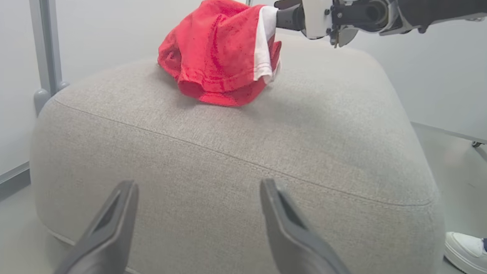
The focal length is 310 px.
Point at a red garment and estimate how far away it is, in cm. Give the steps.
Position in the image: (208, 47)
Edge pixels: (182, 93), (261, 18)
Apparent size = sqrt((261 - 182)^2 + (93 - 18)^2) = 109 px
Actual size ≈ 13.3 cm
Distance from the camera = focal length * actual size / apparent size = 310 * 13.3 / 109 = 37.8 cm
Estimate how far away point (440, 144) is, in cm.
129.4
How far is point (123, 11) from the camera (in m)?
0.909
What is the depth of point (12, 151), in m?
0.700
